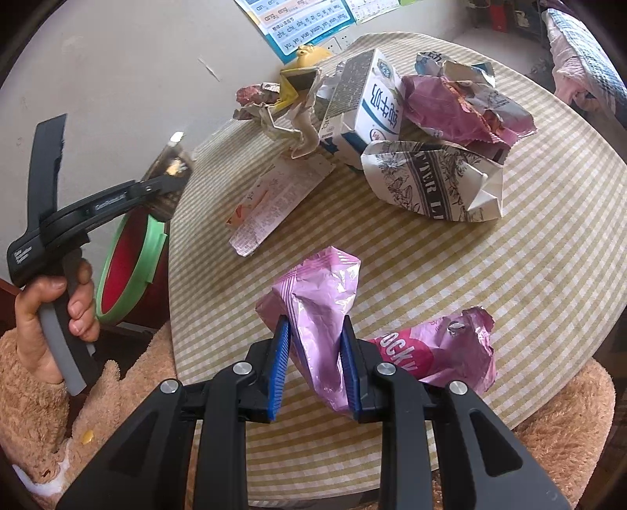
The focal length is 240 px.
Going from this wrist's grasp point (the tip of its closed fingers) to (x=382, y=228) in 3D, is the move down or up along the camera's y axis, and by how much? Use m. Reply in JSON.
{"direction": "up", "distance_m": 0.062}

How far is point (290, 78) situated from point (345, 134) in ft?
0.19

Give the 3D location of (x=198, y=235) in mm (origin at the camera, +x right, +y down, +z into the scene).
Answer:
(-137, -35, 265)

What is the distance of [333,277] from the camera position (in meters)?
0.11

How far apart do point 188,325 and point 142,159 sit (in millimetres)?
522

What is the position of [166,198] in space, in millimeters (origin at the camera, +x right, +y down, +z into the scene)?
(-148, -68, 205)

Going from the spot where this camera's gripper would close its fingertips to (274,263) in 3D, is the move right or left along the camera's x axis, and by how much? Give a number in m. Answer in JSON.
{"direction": "left", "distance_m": 0.033}

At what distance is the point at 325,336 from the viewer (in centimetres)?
10.6

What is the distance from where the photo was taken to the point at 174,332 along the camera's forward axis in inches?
9.01

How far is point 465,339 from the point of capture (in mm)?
89

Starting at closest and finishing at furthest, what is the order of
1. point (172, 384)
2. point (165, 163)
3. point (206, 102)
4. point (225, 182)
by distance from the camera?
point (172, 384) → point (165, 163) → point (225, 182) → point (206, 102)

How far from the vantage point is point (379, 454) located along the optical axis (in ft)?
0.36

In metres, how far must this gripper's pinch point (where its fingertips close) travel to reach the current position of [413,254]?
0.08

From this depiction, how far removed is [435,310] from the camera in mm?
132

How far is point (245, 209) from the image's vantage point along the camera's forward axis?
196 millimetres

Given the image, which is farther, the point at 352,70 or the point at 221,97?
the point at 221,97

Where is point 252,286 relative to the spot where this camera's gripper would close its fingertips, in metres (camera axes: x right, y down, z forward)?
(-0.052, -0.018, 0.071)

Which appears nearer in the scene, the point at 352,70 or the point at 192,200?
the point at 352,70

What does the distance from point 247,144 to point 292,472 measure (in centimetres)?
37.0

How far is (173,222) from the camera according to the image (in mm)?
313

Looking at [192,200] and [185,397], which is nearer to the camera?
[185,397]

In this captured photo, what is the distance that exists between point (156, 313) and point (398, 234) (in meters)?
0.36

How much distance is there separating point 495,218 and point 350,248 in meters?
0.10

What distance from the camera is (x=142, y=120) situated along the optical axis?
1.325 ft

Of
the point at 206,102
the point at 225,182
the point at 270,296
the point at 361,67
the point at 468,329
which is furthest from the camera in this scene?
the point at 206,102

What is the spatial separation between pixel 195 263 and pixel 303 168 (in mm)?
160

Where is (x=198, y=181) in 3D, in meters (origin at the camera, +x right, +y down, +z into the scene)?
(-0.175, -0.128, 0.323)
